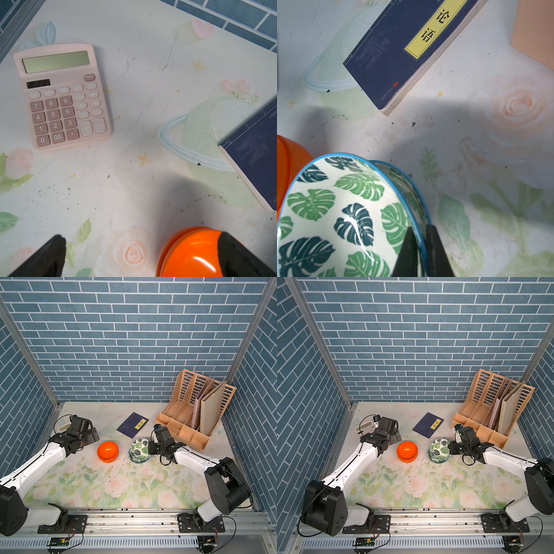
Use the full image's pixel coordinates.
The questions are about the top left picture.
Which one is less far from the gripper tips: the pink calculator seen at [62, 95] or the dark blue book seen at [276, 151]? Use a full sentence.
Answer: Weighing the pink calculator seen at [62, 95] against the dark blue book seen at [276, 151], the one closer to the hand is the pink calculator.
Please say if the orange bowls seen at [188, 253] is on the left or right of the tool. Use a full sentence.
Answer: Horizontally, the orange bowls seen at [188, 253] is offset from the gripper to the right.
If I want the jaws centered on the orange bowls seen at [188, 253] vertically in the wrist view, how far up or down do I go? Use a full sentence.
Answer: Looking through the wrist camera, the vertical separation between the gripper's forward line and the orange bowls seen at [188, 253] is 0.124 m down.
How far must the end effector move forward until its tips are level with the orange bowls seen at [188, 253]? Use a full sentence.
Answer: Projected onto the approach axis, the distance from the fingertips to the orange bowls seen at [188, 253] comes to 0.059 m.
